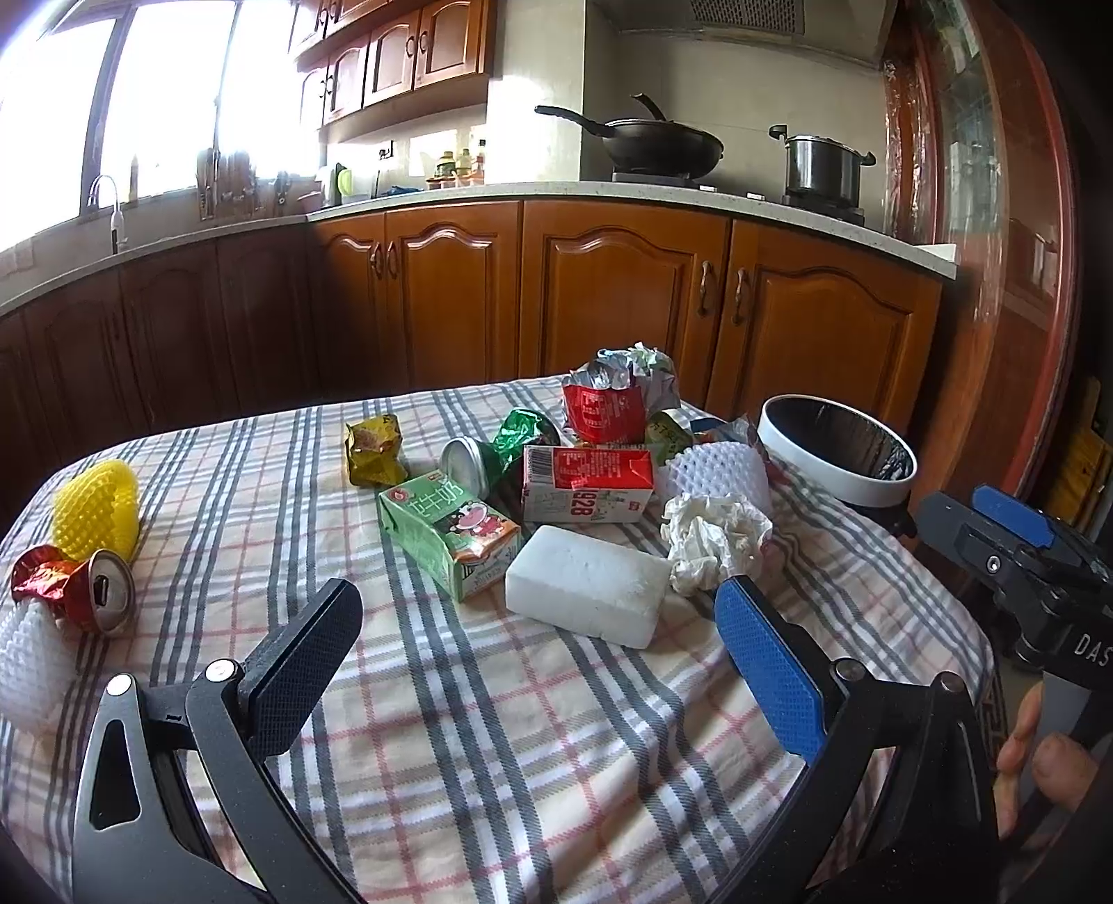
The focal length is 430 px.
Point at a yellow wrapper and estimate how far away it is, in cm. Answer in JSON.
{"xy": [373, 444], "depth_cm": 30.1}
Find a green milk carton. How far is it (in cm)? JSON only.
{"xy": [465, 544], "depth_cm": 22.6}
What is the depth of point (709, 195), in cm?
62.5
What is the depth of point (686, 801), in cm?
12.2
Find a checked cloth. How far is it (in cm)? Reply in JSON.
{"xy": [481, 752], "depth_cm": 14.8}
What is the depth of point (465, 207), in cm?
89.2
